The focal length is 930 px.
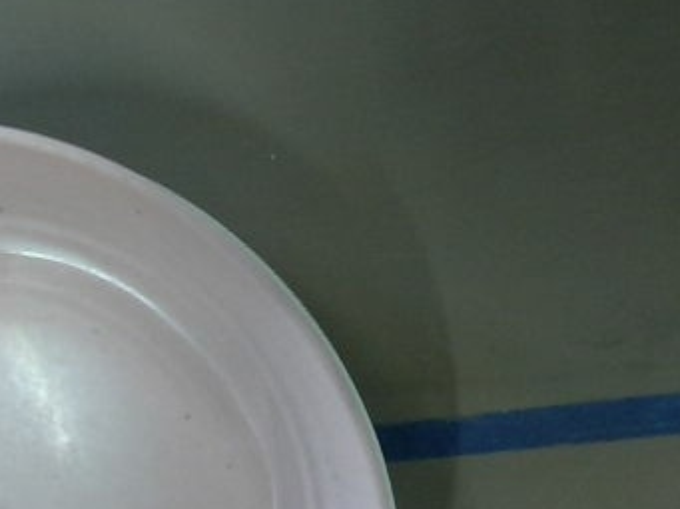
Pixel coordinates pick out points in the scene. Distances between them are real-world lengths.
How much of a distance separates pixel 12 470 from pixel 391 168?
0.410 ft

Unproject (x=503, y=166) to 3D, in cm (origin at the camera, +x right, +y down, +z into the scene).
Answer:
(3.8, -2.0, 22.1)

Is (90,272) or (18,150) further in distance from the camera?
(90,272)

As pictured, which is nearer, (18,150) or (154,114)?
(18,150)

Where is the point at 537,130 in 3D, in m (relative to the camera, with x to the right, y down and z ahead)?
(0.045, -0.028, 0.219)

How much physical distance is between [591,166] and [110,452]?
13.6cm

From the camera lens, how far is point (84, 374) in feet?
0.756

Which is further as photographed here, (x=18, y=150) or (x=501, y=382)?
(x=501, y=382)

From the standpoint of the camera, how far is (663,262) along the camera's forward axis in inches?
8.70

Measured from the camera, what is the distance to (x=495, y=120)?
0.720 ft

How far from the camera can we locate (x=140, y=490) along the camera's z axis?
0.235 metres

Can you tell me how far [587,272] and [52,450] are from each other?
0.458 ft

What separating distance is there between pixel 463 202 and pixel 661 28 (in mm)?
57

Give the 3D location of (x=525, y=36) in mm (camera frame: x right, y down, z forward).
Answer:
(42, -49, 216)

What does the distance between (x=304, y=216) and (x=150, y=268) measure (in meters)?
0.039

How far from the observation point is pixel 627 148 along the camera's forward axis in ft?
0.714

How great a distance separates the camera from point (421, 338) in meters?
0.229

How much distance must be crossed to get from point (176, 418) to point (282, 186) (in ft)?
0.207

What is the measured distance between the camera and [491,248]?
0.224 metres

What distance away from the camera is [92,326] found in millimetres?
227

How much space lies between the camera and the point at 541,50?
0.216 m
